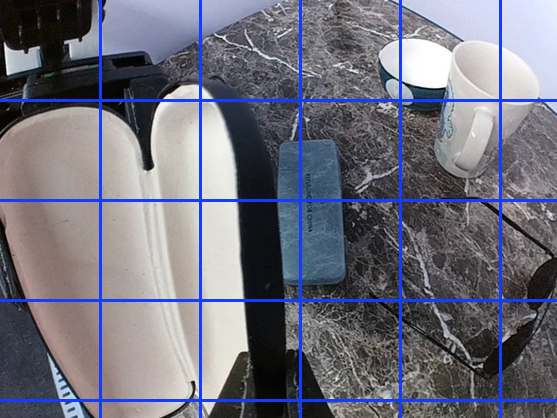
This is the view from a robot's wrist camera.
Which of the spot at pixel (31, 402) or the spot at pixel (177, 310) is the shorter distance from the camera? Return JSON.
{"estimate": "spot at pixel (177, 310)"}
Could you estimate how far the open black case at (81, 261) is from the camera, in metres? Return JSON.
{"estimate_m": 0.094}
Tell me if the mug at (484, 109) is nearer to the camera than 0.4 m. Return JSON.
{"estimate": true}
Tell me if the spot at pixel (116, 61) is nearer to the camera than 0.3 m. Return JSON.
{"estimate": true}
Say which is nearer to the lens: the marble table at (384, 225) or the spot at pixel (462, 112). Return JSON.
{"estimate": "spot at pixel (462, 112)"}
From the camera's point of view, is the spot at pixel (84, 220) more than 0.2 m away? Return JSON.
{"estimate": false}
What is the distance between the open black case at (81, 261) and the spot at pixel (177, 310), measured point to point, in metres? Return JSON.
{"estimate_m": 0.045}
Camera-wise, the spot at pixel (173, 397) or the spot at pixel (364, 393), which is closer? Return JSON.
{"estimate": "spot at pixel (173, 397)"}
